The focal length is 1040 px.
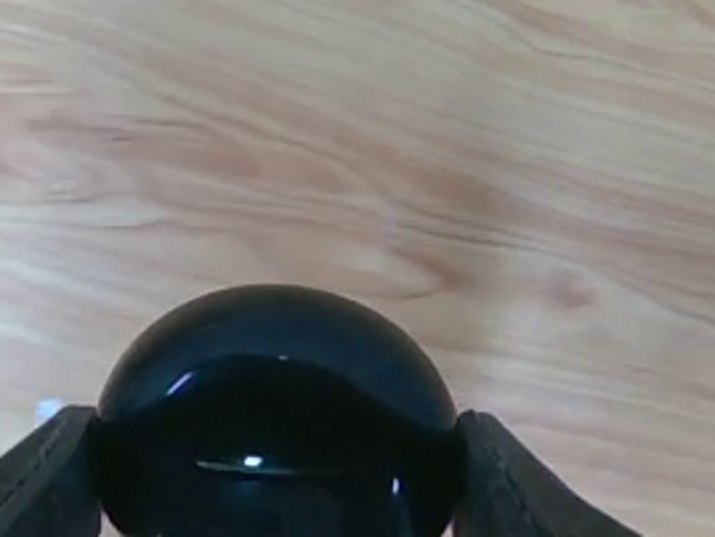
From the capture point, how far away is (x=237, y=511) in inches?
5.02

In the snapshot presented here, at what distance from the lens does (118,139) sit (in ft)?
0.810

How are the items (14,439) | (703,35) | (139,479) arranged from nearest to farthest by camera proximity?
1. (139,479)
2. (703,35)
3. (14,439)

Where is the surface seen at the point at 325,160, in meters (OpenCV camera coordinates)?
(-0.008, -0.025, 0.246)

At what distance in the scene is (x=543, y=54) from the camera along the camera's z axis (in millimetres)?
240

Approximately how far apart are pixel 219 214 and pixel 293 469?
0.131m

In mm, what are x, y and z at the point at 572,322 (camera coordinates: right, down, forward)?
(51, 13, 249)

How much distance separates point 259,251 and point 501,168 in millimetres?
61

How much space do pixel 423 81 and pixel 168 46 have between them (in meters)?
0.060

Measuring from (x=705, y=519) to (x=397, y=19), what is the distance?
143 millimetres

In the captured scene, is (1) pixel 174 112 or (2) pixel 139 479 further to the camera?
(1) pixel 174 112

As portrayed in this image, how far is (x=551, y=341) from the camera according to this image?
0.822 feet

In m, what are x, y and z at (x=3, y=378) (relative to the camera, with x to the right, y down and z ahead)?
(-0.089, 0.028, 0.257)

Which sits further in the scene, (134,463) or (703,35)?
(703,35)

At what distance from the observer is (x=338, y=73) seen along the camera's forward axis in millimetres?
242

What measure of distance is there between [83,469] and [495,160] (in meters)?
0.141

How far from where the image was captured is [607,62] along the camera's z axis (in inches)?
9.43

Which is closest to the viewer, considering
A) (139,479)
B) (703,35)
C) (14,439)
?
(139,479)

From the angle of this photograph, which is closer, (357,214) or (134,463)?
(134,463)

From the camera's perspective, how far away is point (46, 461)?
4.73 inches

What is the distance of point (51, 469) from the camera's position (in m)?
0.117

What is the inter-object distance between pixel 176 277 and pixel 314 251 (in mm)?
35

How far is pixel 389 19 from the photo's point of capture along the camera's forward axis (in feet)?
0.788
